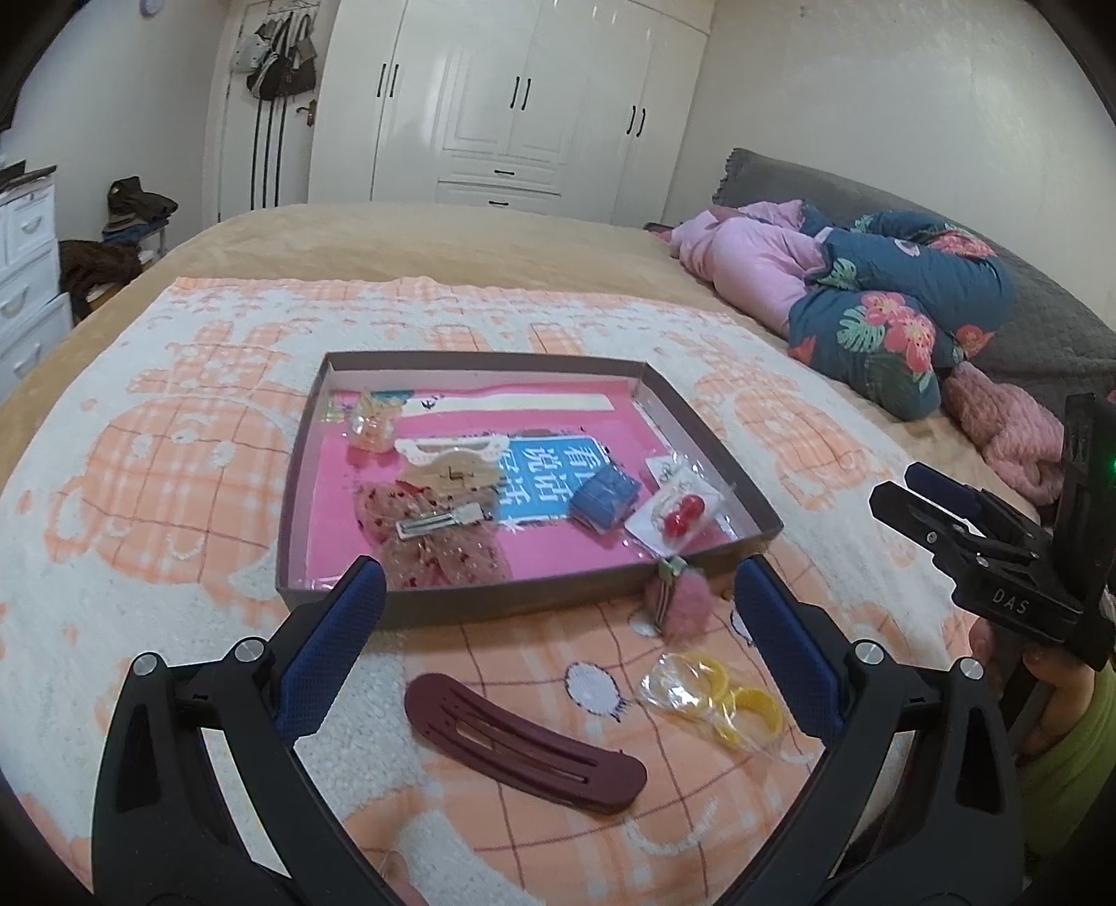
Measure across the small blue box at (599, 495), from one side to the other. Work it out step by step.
Actual size ~ 3.4 cm
Edge pixels: (583, 485), (627, 514)
Apparent size = sqrt((627 - 583)**2 + (514 - 485)**2) = 53 px
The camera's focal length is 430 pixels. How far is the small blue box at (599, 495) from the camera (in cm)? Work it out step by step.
Distance from the camera = focal length * actual size / apparent size = 430 * 3.4 / 53 = 27.6 cm
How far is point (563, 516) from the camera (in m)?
0.28
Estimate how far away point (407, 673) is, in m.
0.17
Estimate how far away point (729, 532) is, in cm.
29.5
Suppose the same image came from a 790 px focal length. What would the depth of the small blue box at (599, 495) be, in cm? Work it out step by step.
Distance from the camera = focal length * actual size / apparent size = 790 * 3.4 / 53 = 50.7 cm
